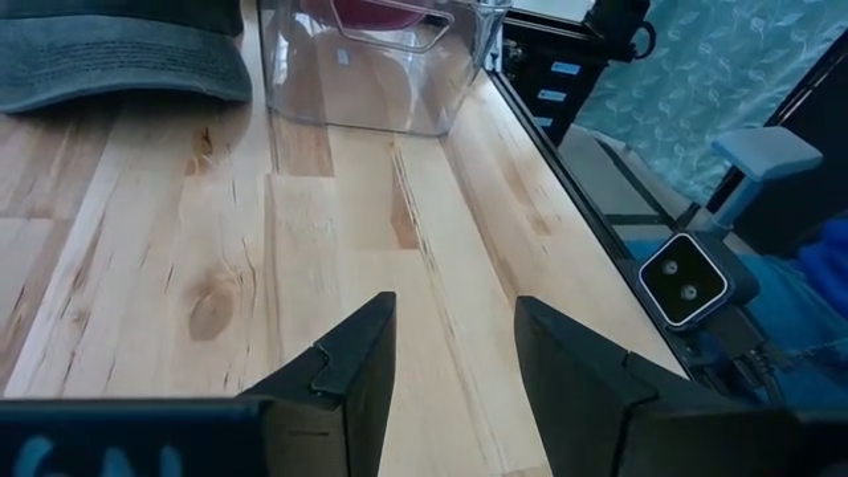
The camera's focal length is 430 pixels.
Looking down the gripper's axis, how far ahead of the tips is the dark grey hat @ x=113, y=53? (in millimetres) approximately 173 millimetres
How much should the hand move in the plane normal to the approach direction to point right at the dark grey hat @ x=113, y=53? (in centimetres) 19.4 centimetres to the left; 7.4 centimetres up
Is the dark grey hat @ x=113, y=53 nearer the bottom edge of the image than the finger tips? no
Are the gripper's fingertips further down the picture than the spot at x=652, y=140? yes
